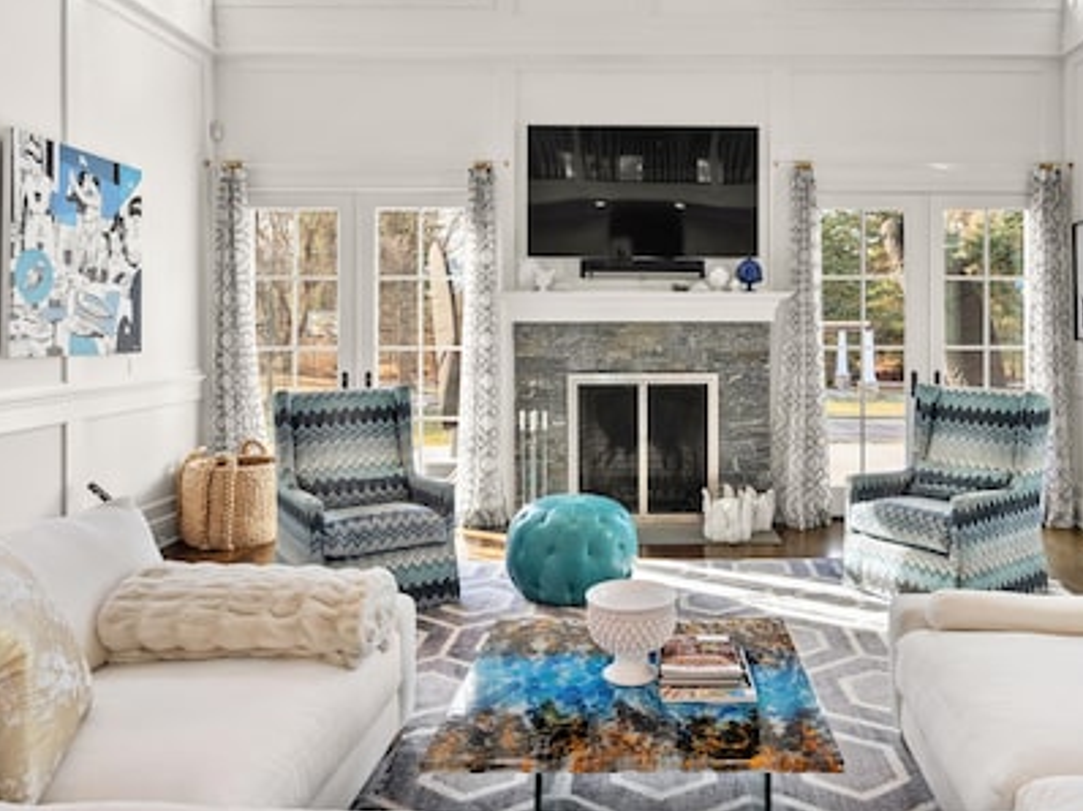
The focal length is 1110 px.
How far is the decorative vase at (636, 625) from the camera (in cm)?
275.0
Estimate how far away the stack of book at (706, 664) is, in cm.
272.7
